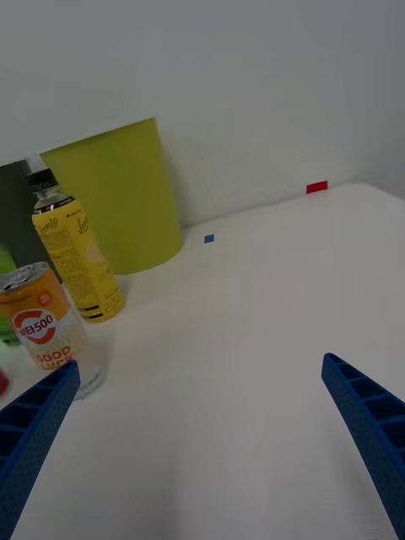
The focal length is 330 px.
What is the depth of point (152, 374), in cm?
33.6
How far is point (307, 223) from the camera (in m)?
0.57
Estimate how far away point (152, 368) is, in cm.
34.4
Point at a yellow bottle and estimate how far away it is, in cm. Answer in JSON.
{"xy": [63, 228], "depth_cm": 40.0}
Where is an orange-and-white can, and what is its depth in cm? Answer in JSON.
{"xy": [34, 302], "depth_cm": 28.3}
